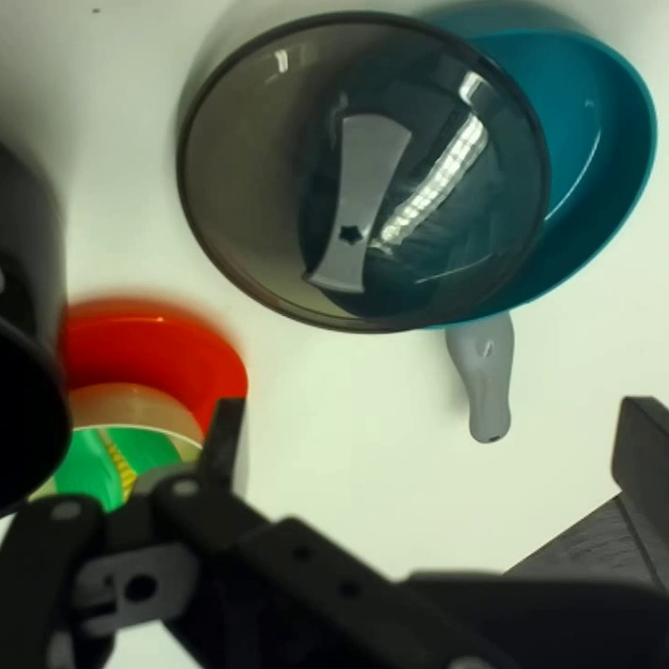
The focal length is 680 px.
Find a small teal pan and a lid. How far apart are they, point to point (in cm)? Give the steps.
Small teal pan: pixel (583, 86), depth ≈ 20.9 cm
Lid: pixel (363, 159), depth ≈ 19.8 cm
Difference in the image plane ≈ 7.3 cm
Depth difference = 20.9 - 19.8 = 1.1 cm
Distance = √(difference in the image plane² + depth difference²) = √(7.3² + 1.1²) = 7.4 cm
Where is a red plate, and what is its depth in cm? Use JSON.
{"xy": [137, 340], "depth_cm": 25.8}
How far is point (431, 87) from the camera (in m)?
0.19
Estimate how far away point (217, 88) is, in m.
0.19
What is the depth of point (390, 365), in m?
0.31
